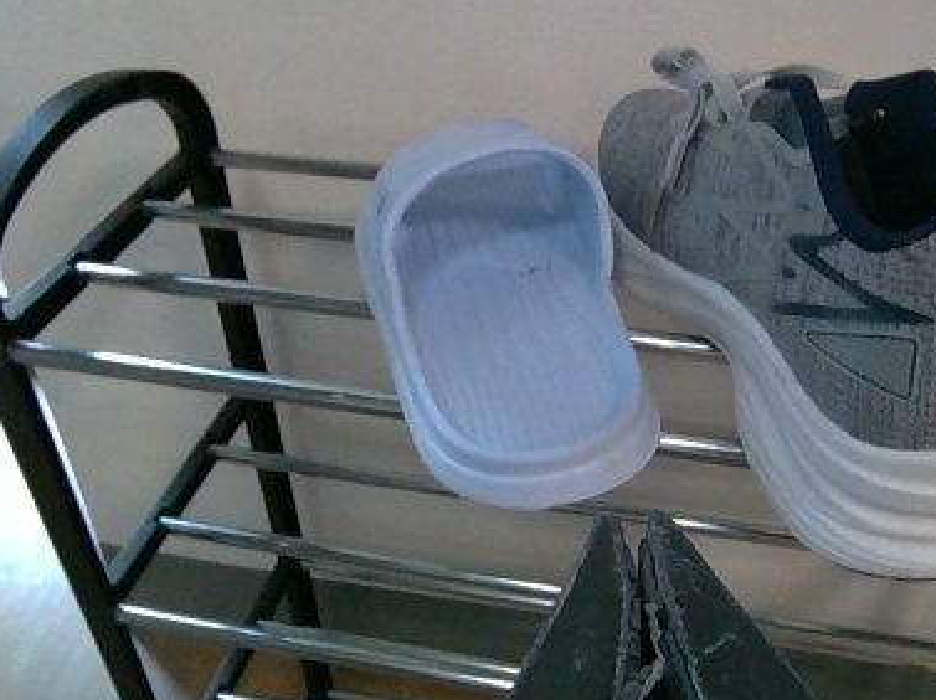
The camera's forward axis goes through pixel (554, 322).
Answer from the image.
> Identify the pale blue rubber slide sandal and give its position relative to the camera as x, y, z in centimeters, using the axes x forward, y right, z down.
(44.2, -3.1, -3.6)
